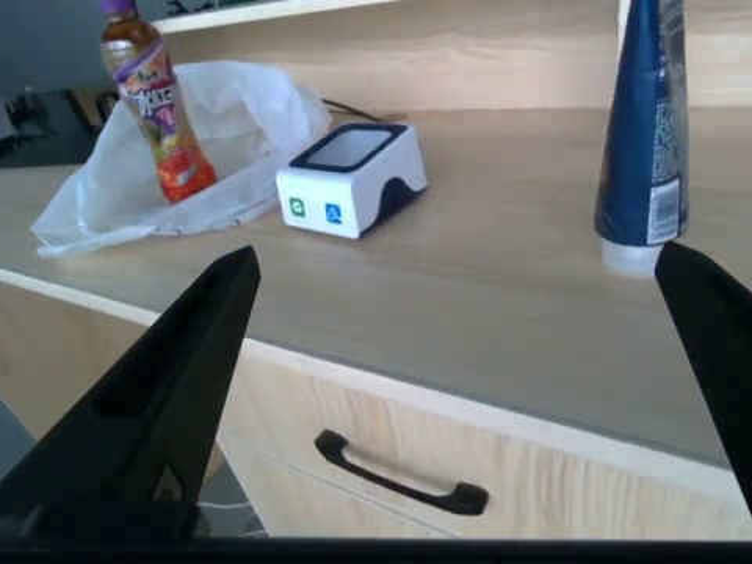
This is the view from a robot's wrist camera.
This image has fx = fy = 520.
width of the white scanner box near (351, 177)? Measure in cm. 14.4 centimeters
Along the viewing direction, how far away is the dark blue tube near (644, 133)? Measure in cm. 27.6 centimeters
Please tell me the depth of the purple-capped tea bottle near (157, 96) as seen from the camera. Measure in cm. 54.9 centimeters
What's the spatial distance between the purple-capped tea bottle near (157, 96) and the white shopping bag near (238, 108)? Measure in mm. 149 millimeters
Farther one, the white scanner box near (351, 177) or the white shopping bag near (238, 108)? The white shopping bag
